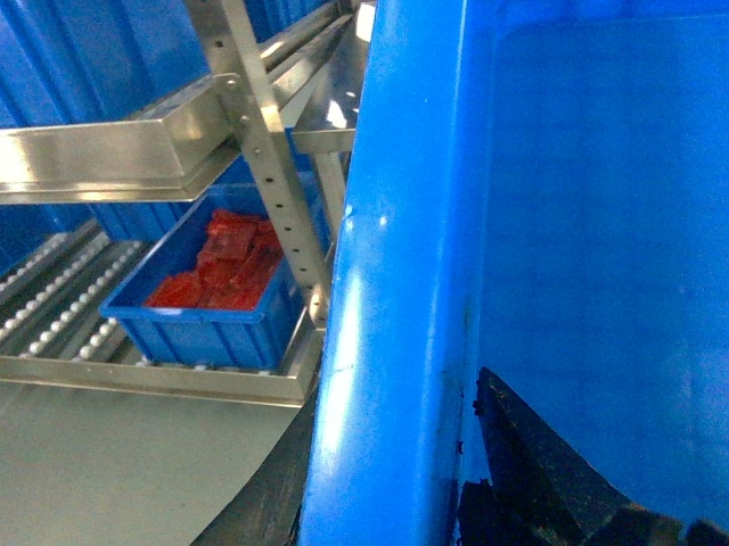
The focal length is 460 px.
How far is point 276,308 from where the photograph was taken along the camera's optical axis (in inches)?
35.65

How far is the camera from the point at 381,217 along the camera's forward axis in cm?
6.8

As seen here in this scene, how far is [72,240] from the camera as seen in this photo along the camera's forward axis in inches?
54.51

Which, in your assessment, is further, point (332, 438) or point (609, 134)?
point (609, 134)

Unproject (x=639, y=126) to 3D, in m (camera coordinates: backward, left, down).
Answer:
(-0.233, -0.133, -0.080)

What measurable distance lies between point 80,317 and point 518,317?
125.5 centimetres

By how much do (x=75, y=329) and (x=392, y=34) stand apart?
1307 mm

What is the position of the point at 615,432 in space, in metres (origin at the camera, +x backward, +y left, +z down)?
(-0.194, -0.101, 0.063)

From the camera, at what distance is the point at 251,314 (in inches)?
33.26

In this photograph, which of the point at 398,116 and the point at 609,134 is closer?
the point at 398,116

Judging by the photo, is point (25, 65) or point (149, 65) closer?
point (25, 65)

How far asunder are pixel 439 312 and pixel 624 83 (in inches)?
9.36

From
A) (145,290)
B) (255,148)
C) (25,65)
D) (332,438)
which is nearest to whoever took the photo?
(332,438)

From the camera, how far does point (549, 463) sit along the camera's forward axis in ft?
0.230

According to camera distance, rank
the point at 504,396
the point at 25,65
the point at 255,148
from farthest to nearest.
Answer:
the point at 255,148 > the point at 25,65 > the point at 504,396

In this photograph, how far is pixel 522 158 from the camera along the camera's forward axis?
231 millimetres

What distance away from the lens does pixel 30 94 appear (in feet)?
1.724

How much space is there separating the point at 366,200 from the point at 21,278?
157.1 centimetres

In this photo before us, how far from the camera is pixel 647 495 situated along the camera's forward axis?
0.177 m

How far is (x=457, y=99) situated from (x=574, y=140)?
0.623 feet

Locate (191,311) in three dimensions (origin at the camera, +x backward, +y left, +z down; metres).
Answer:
(-0.868, 0.348, 0.053)

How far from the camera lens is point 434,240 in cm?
6.6

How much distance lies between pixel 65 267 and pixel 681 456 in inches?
59.88
